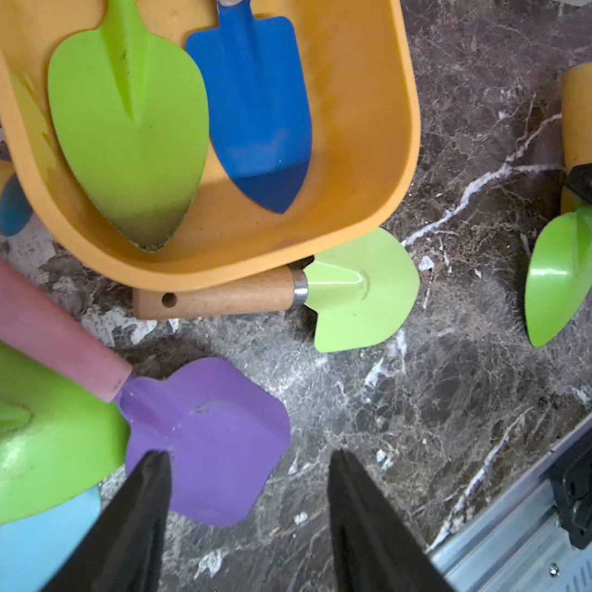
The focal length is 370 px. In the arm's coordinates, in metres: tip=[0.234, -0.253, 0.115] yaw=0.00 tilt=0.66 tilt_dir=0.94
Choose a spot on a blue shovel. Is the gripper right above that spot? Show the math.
Blue shovel: at (248, 57)
Spot straight below the gripper: (177, 391)
Gap right in the picture ~ 0.037 m
Gap up in the picture ~ 0.156 m
Picture right, in the arm's axes = (cos(yaw), sin(yaw)) = (cos(0.00), sin(0.00)) = (1.000, 0.000)
Picture up, in the arm's axes = (-sin(yaw), cos(yaw)) = (0.000, 1.000)
Move = gap right * picture right + gap up * picture up = 0.037 * (1.000, 0.000) + 0.156 * (0.000, 1.000) = (0.037, 0.156) m
Goal = tip + move = (0.234, -0.253) + (0.037, 0.156) = (0.271, -0.097) m
Distance to move = sqrt(0.037**2 + 0.156**2) = 0.160 m
Lined up (within 0.02 m)? 0.160 >= 0.02, so no
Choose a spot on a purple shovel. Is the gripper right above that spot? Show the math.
Purple shovel: at (201, 415)
Spot straight below the gripper: (177, 391)
Gap right in the picture ~ 0.011 m
Gap up in the picture ~ -0.012 m
Picture right, in the arm's axes = (cos(yaw), sin(yaw)) = (cos(0.00), sin(0.00)) = (1.000, 0.000)
Picture up, in the arm's axes = (-sin(yaw), cos(yaw)) = (0.000, 1.000)
Move = gap right * picture right + gap up * picture up = 0.011 * (1.000, 0.000) + (-0.012) * (0.000, 1.000) = (0.011, -0.012) m
Goal = tip + move = (0.234, -0.253) + (0.011, -0.012) = (0.245, -0.265) m
Distance to move = sqrt(0.011**2 + (-0.012)**2) = 0.016 m
Lined up (within 0.02 m)? 0.016 < 0.02, so yes
